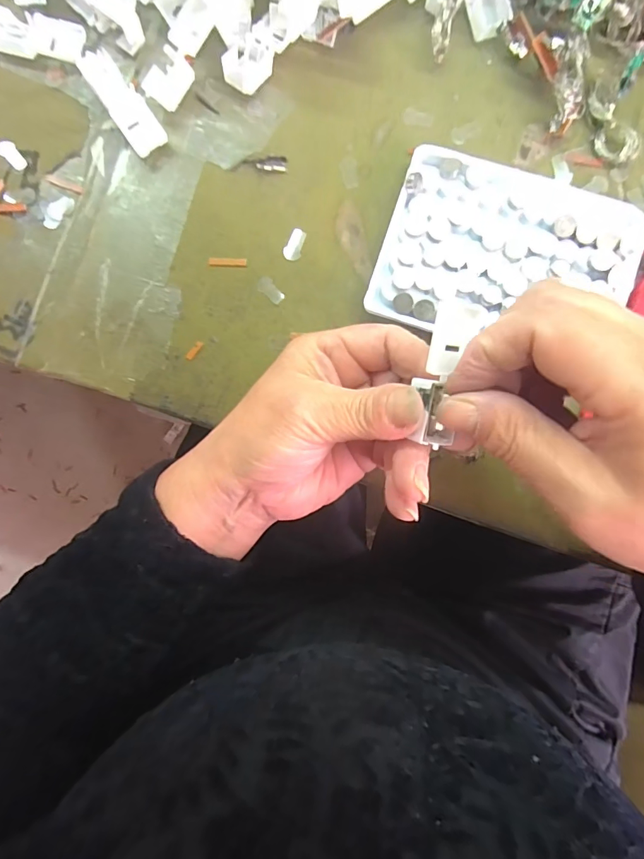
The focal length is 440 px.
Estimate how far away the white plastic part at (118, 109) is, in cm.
24.6
